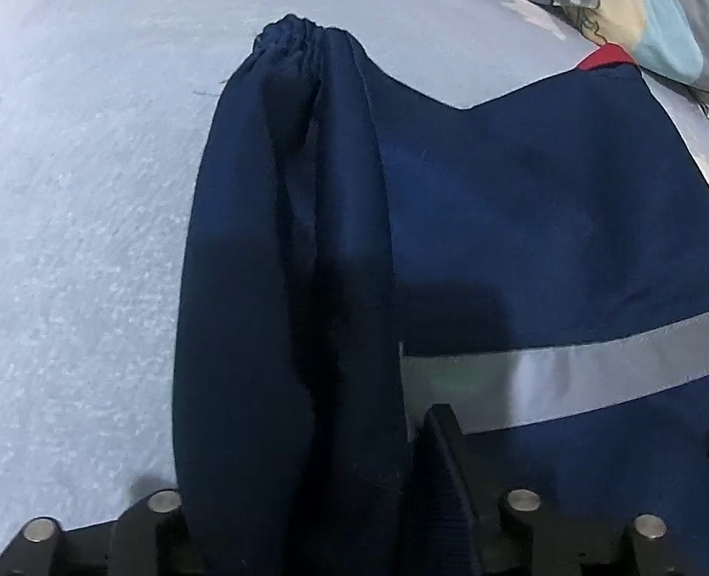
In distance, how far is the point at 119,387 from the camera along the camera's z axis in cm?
11.8

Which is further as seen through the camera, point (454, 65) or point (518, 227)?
point (454, 65)

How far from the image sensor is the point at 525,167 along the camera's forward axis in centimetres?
18.0

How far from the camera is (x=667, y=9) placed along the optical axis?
1.433 ft

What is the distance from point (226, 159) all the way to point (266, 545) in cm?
10.5

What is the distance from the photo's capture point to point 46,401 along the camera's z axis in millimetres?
108

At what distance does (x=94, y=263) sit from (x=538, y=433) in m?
0.165

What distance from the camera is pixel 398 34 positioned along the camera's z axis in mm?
283

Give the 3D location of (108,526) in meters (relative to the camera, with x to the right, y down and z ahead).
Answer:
(-0.050, 0.049, 0.071)

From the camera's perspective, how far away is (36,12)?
20.1 cm

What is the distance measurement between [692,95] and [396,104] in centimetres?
73.5

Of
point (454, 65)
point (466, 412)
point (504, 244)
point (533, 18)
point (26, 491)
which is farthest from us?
point (533, 18)

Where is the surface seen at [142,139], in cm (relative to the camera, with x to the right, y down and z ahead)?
(-9.0, -6.5, 16.6)

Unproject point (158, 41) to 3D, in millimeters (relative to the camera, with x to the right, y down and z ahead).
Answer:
(-110, -141, 204)

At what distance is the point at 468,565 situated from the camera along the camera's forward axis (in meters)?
0.065

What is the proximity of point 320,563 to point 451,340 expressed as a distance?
85 millimetres

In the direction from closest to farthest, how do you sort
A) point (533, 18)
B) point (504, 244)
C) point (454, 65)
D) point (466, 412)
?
1. point (466, 412)
2. point (504, 244)
3. point (454, 65)
4. point (533, 18)

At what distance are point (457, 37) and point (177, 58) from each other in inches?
8.98

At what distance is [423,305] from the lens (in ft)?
0.495

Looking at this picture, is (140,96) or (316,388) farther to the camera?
(140,96)

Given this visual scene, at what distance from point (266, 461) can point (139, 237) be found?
9.7 centimetres

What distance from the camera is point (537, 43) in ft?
1.257

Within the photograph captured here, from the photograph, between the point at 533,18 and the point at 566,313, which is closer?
the point at 566,313
